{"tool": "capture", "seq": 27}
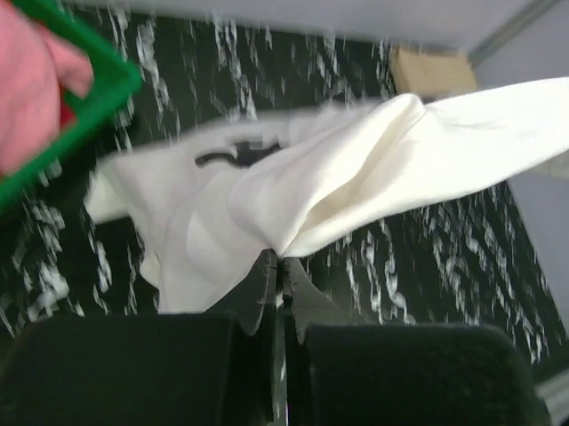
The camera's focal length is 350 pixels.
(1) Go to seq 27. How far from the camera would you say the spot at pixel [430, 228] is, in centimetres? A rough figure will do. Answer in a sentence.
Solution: In camera coordinates, the spot at pixel [430, 228] has a depth of 64 cm.
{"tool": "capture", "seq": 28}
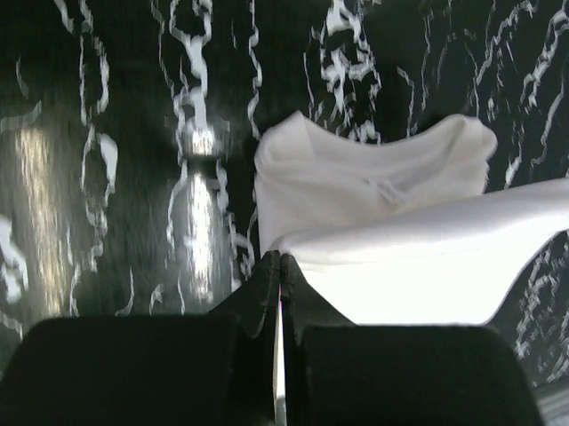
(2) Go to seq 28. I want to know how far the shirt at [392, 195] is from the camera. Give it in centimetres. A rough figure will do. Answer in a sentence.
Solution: The image puts the shirt at [392, 195] at a depth of 28 cm.
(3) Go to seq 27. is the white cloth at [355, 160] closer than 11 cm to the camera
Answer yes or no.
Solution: No
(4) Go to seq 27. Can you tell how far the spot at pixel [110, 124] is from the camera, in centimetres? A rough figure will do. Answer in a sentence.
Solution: The camera is separated from the spot at pixel [110, 124] by 47 cm.
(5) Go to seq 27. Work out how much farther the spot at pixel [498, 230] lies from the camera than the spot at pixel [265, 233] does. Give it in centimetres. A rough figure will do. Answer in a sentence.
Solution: The distance from the camera to the spot at pixel [498, 230] exceeds that to the spot at pixel [265, 233] by 55 cm.
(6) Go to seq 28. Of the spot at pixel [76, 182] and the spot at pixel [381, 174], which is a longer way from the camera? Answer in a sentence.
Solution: Between the spot at pixel [76, 182] and the spot at pixel [381, 174], the object deeper in the scene is the spot at pixel [381, 174].
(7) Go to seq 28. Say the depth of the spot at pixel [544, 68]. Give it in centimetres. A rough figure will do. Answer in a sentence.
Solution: The depth of the spot at pixel [544, 68] is 32 cm.
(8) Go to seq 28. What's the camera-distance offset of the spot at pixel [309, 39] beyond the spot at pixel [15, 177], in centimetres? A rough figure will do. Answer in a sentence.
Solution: The extra depth of the spot at pixel [309, 39] over the spot at pixel [15, 177] is 4 cm.
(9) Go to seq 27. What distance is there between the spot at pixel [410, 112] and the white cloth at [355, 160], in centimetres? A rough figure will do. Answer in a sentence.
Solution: The distance of the spot at pixel [410, 112] from the white cloth at [355, 160] is about 4 cm.
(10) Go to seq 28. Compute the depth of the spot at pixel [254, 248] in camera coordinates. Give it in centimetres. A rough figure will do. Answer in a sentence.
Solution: The spot at pixel [254, 248] is at a depth of 26 cm.
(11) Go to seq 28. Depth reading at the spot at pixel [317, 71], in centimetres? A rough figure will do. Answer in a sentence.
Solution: The camera is separated from the spot at pixel [317, 71] by 24 cm.
